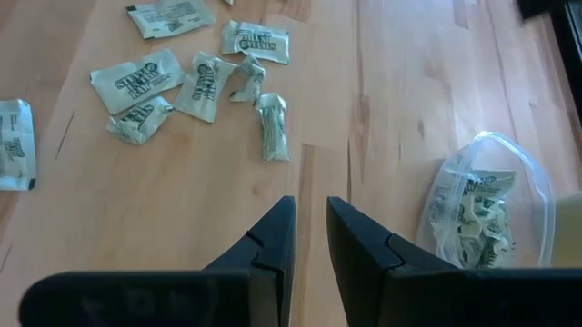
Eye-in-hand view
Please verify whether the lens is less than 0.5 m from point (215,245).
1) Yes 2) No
1)

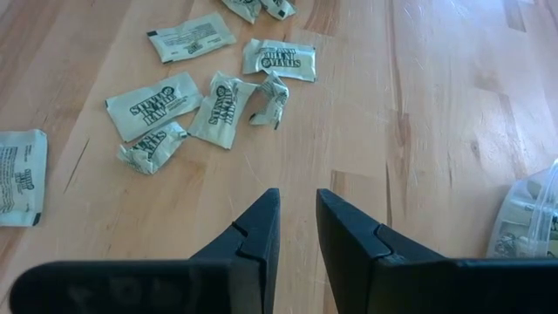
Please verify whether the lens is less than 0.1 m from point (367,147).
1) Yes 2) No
2)

